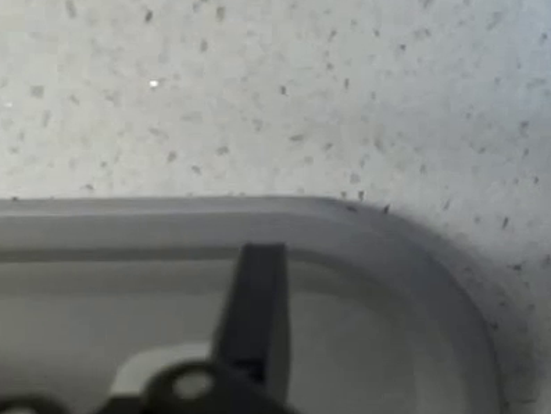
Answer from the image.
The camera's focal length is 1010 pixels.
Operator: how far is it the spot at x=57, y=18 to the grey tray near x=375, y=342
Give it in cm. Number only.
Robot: 11.2
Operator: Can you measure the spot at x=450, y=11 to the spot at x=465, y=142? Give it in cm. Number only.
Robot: 3.2
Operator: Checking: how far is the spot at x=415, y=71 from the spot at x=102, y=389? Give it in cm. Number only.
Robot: 11.8
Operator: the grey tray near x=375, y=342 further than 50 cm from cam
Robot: no
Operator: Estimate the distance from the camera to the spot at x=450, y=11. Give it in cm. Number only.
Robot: 23.2
